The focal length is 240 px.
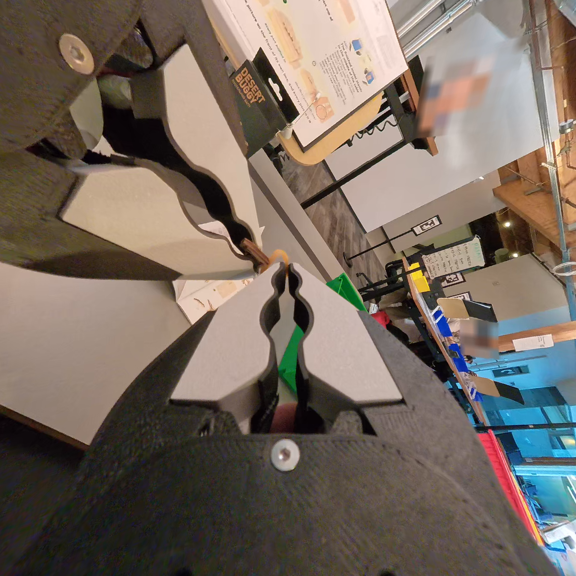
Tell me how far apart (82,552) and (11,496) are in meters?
0.241

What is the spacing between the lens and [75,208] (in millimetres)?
61

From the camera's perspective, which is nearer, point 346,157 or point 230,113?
point 230,113

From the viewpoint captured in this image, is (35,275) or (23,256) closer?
(23,256)

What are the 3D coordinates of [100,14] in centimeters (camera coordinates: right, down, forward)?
(-4.1, -5.9, 5.2)

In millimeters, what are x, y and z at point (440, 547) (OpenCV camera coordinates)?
(24, 41, 39)

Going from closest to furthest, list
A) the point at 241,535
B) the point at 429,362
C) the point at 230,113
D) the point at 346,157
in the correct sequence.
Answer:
the point at 241,535 → the point at 230,113 → the point at 429,362 → the point at 346,157

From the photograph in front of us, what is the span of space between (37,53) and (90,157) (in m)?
0.026

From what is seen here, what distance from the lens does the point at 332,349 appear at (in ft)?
0.257

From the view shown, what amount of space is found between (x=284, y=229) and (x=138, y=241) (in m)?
0.585

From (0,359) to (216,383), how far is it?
0.226 m

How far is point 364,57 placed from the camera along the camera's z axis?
1.416 ft

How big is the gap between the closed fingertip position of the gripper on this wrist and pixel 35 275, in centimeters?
23.1

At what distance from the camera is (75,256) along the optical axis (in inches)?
2.55

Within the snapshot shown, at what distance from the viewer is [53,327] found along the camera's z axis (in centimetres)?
21.0

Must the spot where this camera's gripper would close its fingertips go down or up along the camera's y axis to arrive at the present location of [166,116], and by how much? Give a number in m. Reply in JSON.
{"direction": "up", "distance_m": 0.037}

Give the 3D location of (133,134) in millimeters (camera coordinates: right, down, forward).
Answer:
(-57, -56, 89)

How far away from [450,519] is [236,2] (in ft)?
1.788

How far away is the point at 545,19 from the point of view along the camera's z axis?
2723 mm

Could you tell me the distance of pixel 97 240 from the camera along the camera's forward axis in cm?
6.8

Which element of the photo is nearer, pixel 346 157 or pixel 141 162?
pixel 141 162

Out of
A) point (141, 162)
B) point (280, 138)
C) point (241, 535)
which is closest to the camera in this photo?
point (241, 535)

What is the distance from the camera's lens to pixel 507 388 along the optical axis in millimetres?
2776

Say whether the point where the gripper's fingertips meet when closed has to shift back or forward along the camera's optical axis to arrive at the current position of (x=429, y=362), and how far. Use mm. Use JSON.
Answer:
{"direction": "forward", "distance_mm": 3036}

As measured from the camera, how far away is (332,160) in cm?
426.6

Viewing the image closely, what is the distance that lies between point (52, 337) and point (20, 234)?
0.215 meters

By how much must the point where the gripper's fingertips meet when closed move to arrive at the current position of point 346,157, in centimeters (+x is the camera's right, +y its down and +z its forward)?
(100.1, -222.9, 401.8)
